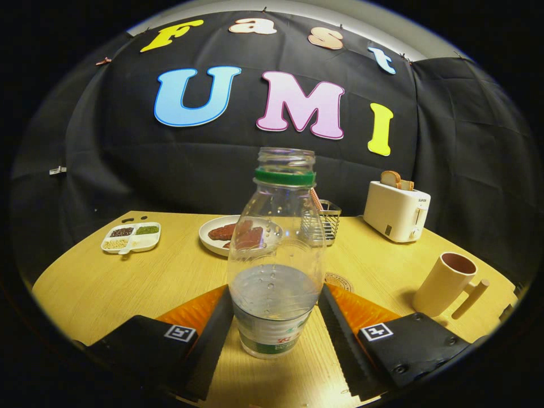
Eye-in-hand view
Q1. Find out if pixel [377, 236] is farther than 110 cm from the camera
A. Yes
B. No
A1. B. No

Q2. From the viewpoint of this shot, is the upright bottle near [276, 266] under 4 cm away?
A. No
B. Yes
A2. A. No

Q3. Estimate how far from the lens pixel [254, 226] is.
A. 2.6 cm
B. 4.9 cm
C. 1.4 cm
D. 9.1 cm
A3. D. 9.1 cm

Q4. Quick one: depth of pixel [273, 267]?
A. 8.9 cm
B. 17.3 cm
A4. A. 8.9 cm

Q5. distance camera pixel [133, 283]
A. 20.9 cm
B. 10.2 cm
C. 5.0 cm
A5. A. 20.9 cm

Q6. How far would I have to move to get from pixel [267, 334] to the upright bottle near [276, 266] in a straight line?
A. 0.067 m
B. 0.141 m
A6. A. 0.067 m

